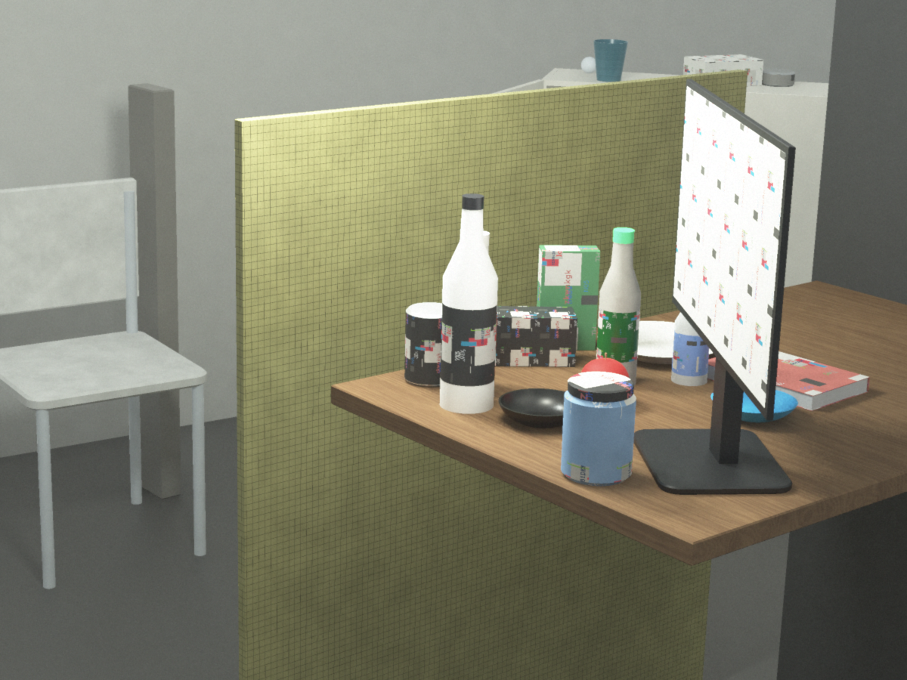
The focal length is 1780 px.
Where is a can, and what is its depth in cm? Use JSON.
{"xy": [423, 344], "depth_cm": 255.8}
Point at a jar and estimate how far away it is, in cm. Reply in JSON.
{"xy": [598, 428], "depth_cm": 218.9}
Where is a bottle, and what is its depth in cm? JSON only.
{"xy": [468, 319], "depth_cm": 243.2}
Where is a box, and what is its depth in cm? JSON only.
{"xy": [536, 336], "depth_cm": 267.5}
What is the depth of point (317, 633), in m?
2.97
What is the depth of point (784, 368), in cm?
263.8
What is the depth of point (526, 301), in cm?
309.4
